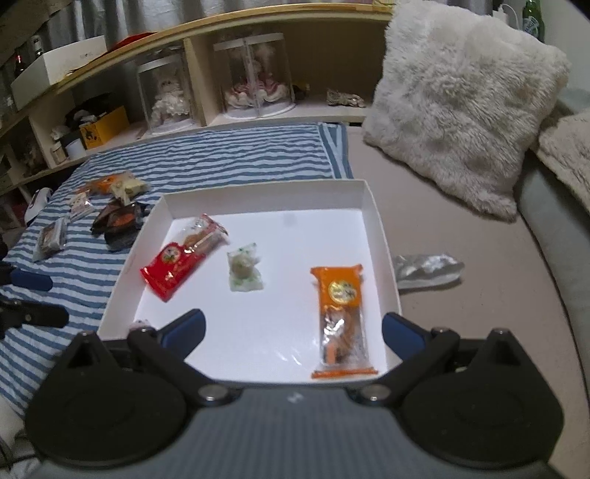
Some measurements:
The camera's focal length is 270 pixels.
How much distance lies between the spot at (363, 155) and the spot at (214, 299), point to point in cm? Reply in plain English.
Answer:
Straight-line distance, the spot at (363, 155) to the spot at (214, 299): 42.0 cm.
Which of the spot at (385, 247) and the spot at (363, 155) is the camera farther from? Reply in plain English.
Answer:
Checking the spot at (385, 247) against the spot at (363, 155), the farther from the camera turns out to be the spot at (363, 155).
Find the depth of the spot at (214, 299). (in cm) Reply in plain English.
Answer:
From the lens, the spot at (214, 299) is about 33.2 cm away.
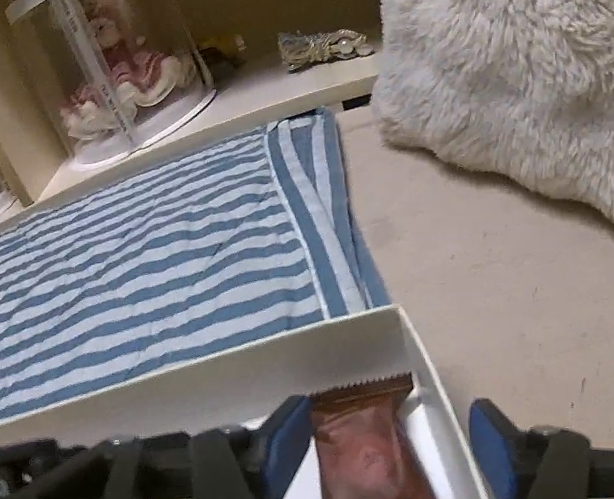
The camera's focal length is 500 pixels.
How much distance lies between the spot at (232, 394) and the spot at (238, 195), point to point in cm? Reply in plain English.
Answer:
Straight-line distance, the spot at (232, 394) to the spot at (238, 195): 19.5 cm.
Which of the spot at (232, 394) and the spot at (568, 236) is the camera farther from? Reply in plain English.
Answer:
Checking the spot at (232, 394) against the spot at (568, 236), the farther from the camera turns out to be the spot at (568, 236).
Find the depth of the spot at (384, 374). (in cm) Reply in plain English.
Answer:
From the lens, the spot at (384, 374) is about 24.7 cm away.
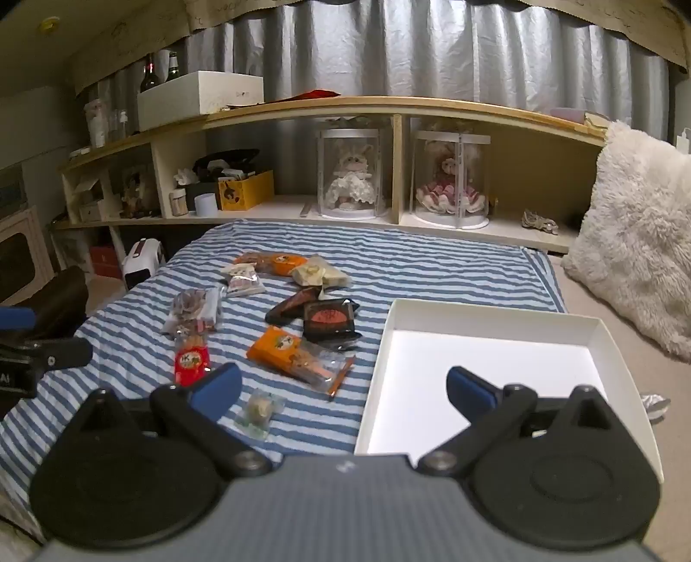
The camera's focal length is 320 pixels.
How much distance lies between the spot at (525, 335) and the spot at (245, 103), point to point in cm? Reply in plain English.
Answer:
Straight-line distance, the spot at (525, 335) to the spot at (245, 103): 94.5 cm.
Which of the spot at (299, 50) and the spot at (525, 335) is the camera farther from? Reply in plain English.
Answer:
Checking the spot at (299, 50) against the spot at (525, 335), the farther from the camera turns out to be the spot at (299, 50).
Find the depth of the spot at (245, 103). (in cm) Reply in plain English.
Answer:
From the lens, the spot at (245, 103) is about 82.2 cm away.
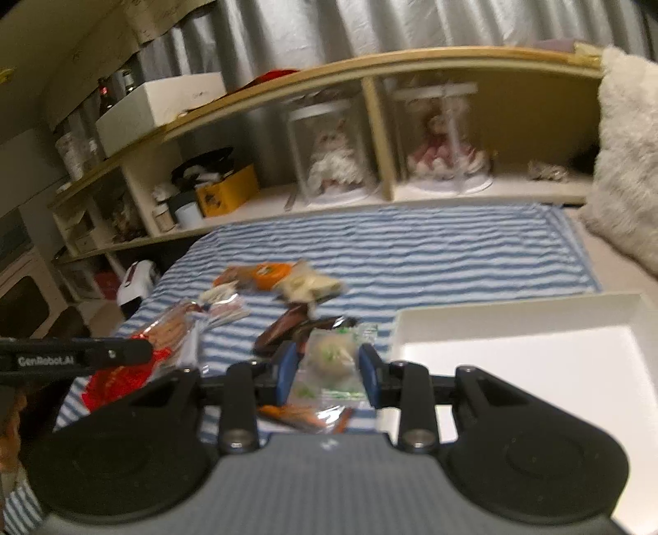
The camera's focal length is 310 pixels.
How much distance lies between the spot at (401, 233) and the spot at (123, 73), point to point in cm? Reply in plain English.
Answer:
Straight-line distance, the spot at (401, 233) to the spot at (123, 73): 107.5 cm.
Which of the spot at (567, 378) and the spot at (133, 249) is the camera farther from? Reply in plain English.
Answer:
Checking the spot at (567, 378) against the spot at (133, 249), the farther from the camera turns out to be the spot at (133, 249).
Find the depth of the spot at (401, 233). (in cm) Reply in plain English.
Answer:
From the lens, the spot at (401, 233) is about 52.1 cm away.
